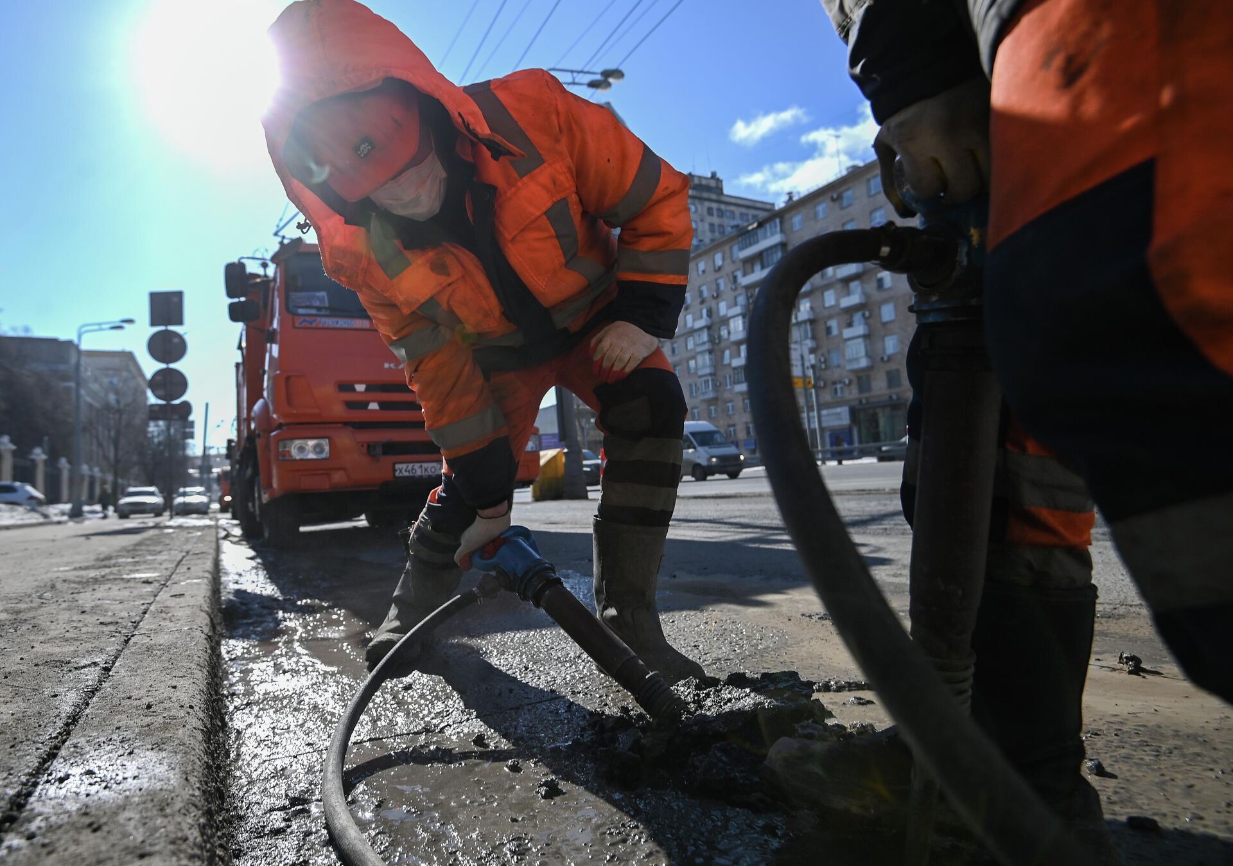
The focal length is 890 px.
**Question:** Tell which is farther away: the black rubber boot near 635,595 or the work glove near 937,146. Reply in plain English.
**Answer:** Between the black rubber boot near 635,595 and the work glove near 937,146, the one lying at greater depth is the black rubber boot.

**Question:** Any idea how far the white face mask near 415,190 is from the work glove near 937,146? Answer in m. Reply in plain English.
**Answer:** The work glove near 937,146 lies at a distance from the white face mask near 415,190 of about 0.974 m.

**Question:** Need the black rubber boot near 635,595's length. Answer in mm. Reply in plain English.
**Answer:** A ruler laid along the black rubber boot near 635,595 would read about 348 mm.

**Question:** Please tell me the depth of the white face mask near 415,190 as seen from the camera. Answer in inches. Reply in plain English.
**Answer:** The distance between the lens and the white face mask near 415,190 is 66.9 in.

